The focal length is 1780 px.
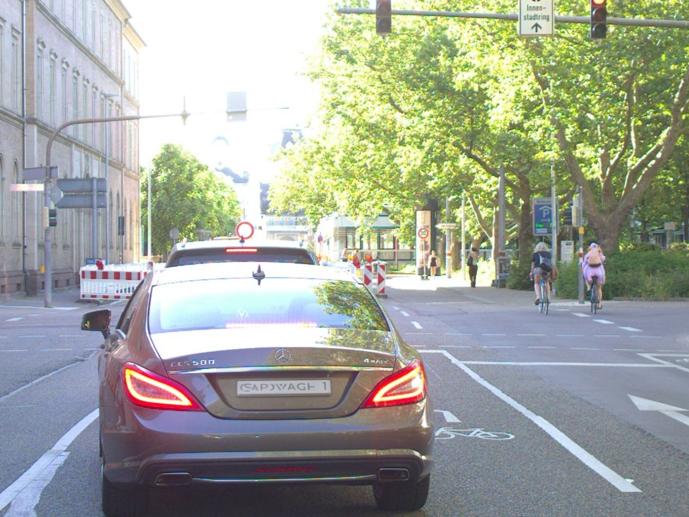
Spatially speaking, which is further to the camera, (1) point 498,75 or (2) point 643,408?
(1) point 498,75

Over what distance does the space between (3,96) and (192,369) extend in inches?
1788

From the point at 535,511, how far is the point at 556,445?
3.57 m

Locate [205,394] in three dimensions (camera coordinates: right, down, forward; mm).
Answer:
(-718, 698, 9178)

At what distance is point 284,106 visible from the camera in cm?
5129

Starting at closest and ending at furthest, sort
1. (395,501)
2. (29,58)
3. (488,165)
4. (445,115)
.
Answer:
(395,501), (29,58), (445,115), (488,165)

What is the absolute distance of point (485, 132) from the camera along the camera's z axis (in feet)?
228

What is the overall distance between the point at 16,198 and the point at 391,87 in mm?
27389

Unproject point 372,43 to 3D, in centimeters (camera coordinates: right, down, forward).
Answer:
(118, -898, 7513)

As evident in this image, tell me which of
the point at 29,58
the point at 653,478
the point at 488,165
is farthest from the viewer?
the point at 488,165

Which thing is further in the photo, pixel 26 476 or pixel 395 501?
pixel 26 476

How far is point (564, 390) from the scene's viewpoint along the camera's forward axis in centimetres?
1981

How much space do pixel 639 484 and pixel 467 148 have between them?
66.3 m

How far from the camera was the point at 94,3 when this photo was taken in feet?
238

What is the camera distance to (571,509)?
1056 cm

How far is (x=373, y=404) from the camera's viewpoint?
30.3ft

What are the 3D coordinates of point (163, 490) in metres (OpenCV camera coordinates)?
(-0.98, 1.26, 9.67)

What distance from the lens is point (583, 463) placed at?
42.1 feet

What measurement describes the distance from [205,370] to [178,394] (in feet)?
0.95

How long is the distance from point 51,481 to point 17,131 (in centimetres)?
4460

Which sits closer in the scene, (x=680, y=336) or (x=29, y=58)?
(x=680, y=336)

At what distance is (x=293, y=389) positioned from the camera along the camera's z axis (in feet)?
30.3

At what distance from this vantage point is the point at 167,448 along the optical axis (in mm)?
9042
